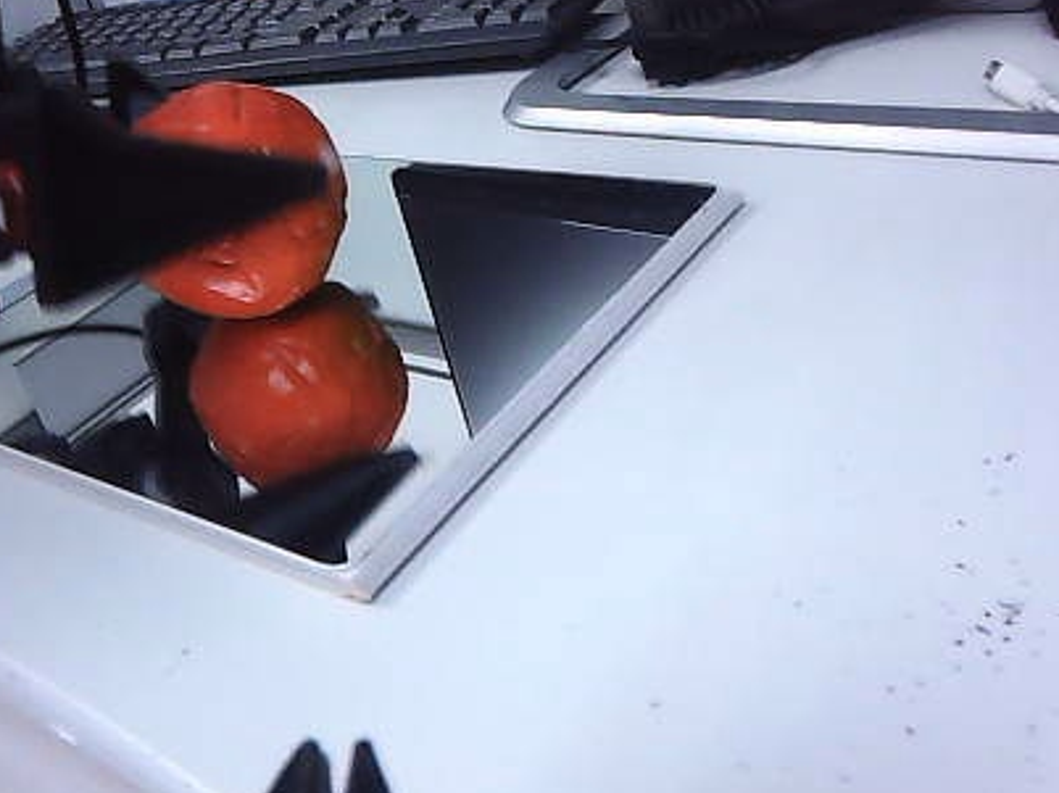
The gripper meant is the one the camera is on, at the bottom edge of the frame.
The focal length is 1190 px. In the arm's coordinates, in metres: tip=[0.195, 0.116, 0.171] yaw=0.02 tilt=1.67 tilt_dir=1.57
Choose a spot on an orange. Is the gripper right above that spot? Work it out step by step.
Orange: pixel (251, 275)
Where the gripper would land: below the image
Error right in the image ≈ -0.072 m
Error up in the image ≈ 0.255 m
Image right, in the arm's axes = (cos(yaw), sin(yaw)) = (cos(0.02), sin(0.02)) = (1.000, 0.020)
Image up, in the arm's axes = (-sin(yaw), cos(yaw)) = (-0.020, 1.000)
Move = error right × image right + error up × image up = -0.072 × (1.000, 0.020) + 0.255 × (-0.020, 1.000) = (-0.077, 0.254) m
Goal = tip + move = (0.195, 0.116) + (-0.077, 0.254) = (0.118, 0.370) m
Distance to move = √((-0.077)² + 0.254²) = 0.265 m
Lined up (within 0.02 m)? 0.265 ≥ 0.02, so no
